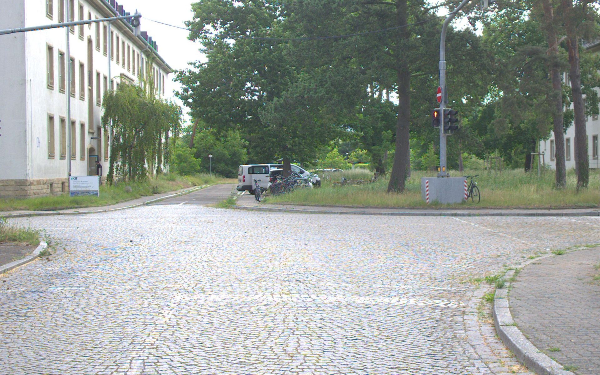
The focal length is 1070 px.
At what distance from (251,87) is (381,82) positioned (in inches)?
472

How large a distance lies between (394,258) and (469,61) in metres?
28.7

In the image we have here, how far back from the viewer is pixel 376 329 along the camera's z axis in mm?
10395

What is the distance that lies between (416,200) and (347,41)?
28.1 ft

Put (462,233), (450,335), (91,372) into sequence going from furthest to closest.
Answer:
(462,233)
(450,335)
(91,372)

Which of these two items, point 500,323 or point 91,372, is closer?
point 91,372

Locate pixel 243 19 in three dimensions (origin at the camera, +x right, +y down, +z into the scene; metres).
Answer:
(-2.95, -8.87, 58.31)

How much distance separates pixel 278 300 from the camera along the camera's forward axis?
489 inches

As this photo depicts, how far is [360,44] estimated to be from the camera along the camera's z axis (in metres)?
40.6

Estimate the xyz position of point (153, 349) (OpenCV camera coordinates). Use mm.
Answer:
(-1233, 1410, 9171)

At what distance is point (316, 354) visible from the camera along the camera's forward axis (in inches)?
352

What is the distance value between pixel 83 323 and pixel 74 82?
48.1m

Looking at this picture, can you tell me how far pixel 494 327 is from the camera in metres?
10.8

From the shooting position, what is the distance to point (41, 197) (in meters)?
46.7

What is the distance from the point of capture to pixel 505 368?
8.47 meters

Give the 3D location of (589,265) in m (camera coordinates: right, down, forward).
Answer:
(4.42, 1.23, 16.24)

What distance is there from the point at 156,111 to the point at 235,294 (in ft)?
182

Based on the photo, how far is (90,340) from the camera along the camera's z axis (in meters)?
9.63

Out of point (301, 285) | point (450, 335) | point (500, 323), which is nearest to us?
point (450, 335)

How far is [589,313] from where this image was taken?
10.8 metres

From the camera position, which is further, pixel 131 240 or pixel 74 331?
pixel 131 240

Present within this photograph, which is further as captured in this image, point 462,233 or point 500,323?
point 462,233

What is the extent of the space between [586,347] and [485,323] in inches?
90.6
